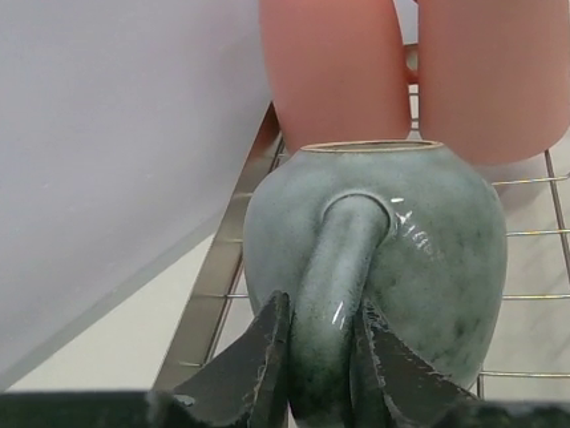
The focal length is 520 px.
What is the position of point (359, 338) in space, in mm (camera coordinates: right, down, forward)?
(16, 27, 110)

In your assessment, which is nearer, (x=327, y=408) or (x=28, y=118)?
(x=327, y=408)

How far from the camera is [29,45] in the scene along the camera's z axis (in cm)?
28.9

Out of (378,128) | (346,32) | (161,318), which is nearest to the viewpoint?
(346,32)

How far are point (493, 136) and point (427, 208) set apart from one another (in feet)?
0.473

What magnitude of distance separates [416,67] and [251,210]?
0.168 meters

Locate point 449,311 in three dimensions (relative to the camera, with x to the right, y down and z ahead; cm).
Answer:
(5.0, 3.0, 15.4)

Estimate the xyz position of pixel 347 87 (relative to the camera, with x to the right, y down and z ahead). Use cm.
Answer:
(3.4, -6.8, 28.1)

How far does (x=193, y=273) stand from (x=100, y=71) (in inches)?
5.28

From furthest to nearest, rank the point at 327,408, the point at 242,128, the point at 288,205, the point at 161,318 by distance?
the point at 242,128 → the point at 161,318 → the point at 288,205 → the point at 327,408

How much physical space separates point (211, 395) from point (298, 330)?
4.8 cm

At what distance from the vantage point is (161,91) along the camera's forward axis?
0.345m

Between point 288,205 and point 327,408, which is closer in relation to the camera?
point 327,408

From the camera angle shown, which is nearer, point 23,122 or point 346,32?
point 346,32

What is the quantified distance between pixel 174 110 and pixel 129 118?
0.031 metres

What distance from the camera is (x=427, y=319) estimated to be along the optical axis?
0.151 metres

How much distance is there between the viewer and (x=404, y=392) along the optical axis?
7.7 centimetres

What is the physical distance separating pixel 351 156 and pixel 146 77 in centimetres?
20.5

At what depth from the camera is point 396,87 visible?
291mm

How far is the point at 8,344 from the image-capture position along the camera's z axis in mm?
342

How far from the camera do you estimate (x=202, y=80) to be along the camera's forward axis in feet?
1.183

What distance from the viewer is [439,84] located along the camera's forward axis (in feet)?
0.907

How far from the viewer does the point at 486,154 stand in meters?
0.282
